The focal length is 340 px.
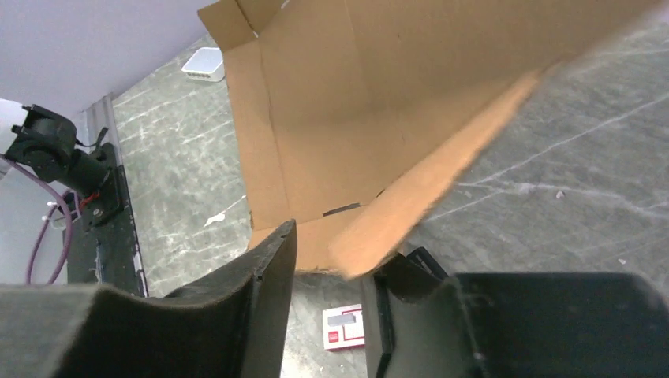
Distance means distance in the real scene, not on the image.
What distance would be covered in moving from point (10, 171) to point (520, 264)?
39.17 inches

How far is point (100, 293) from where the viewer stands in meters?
0.035

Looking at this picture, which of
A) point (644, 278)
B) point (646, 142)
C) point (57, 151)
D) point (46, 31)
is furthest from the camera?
point (46, 31)

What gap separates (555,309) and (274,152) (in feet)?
1.351

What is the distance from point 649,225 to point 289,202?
1.153 ft

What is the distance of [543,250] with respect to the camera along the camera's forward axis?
0.315 metres

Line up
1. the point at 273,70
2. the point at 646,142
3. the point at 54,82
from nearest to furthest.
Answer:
the point at 646,142
the point at 273,70
the point at 54,82

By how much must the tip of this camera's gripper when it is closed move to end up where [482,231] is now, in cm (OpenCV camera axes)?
(14.8, 2.5, 19.4)

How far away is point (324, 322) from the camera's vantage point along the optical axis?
334 mm

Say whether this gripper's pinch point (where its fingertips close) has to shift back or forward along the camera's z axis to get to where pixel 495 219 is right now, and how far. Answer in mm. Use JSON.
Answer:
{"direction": "forward", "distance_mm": 196}

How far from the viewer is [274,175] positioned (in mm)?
424

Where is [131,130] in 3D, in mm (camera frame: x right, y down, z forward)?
(-416, -114, 675)

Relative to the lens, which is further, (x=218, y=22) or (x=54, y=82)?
(x=54, y=82)

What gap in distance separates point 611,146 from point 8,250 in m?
0.906

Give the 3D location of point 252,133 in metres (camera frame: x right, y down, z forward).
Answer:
(-0.114, -0.070, 0.444)

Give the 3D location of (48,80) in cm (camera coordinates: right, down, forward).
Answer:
(-61.6, -22.5, 71.3)

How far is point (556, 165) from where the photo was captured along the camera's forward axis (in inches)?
13.87

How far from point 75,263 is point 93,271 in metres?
0.051

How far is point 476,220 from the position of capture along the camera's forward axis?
1.152 ft

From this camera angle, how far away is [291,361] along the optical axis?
339 millimetres

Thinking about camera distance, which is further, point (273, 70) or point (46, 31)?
point (46, 31)

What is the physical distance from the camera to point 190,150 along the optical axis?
0.574 meters

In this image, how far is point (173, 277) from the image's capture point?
44.6 centimetres

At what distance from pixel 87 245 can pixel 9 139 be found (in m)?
0.179

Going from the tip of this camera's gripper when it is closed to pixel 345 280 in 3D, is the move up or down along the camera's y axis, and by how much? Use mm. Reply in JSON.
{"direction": "down", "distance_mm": 80}

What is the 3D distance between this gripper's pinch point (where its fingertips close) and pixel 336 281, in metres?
0.233
